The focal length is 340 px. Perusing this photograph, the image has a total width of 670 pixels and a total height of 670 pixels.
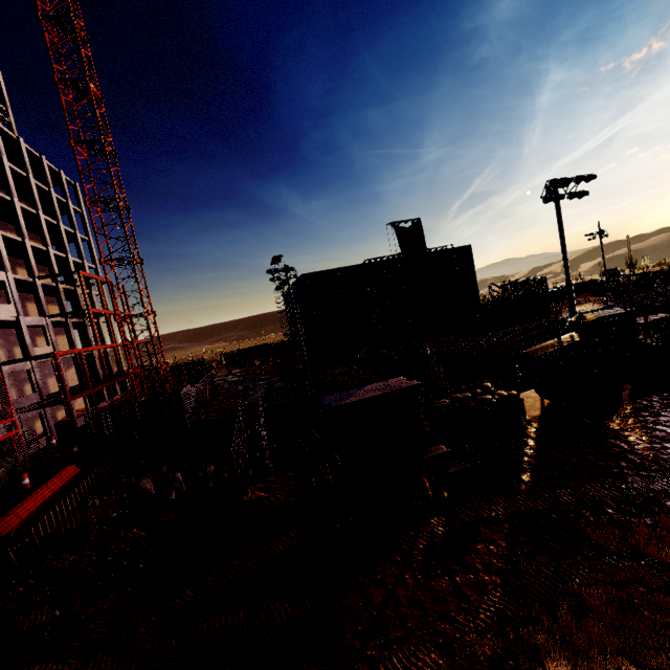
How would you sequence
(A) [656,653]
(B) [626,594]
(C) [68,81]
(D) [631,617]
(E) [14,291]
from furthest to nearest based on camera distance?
(E) [14,291], (C) [68,81], (B) [626,594], (D) [631,617], (A) [656,653]

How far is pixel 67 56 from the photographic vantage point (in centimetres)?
2980

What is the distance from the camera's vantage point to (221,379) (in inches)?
1925

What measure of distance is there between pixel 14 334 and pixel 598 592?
48.2m

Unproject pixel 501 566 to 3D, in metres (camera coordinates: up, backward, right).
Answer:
(-5.55, -8.02, 4.00)

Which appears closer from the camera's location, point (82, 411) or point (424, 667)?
point (424, 667)

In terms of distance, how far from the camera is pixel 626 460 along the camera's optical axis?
11219 millimetres

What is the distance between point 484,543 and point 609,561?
8.72ft

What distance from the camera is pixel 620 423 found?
13.7 metres

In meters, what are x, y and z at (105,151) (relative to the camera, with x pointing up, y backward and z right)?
(15.68, -28.59, -19.61)

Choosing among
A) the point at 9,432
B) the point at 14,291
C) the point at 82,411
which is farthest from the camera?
the point at 82,411

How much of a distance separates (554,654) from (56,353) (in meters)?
34.5

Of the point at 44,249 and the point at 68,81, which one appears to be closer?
the point at 68,81

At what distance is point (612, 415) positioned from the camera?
13836 mm

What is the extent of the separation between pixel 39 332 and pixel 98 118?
2539cm

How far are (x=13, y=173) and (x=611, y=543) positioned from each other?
53713 millimetres

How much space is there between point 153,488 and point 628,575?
2528 centimetres

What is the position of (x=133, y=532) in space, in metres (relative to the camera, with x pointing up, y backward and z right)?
(-7.63, -12.95, -7.79)

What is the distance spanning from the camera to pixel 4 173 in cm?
3266

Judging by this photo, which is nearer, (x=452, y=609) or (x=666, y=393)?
(x=452, y=609)

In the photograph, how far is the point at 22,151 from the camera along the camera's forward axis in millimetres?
36250

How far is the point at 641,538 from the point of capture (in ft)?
25.8

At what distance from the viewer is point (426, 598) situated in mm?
7676
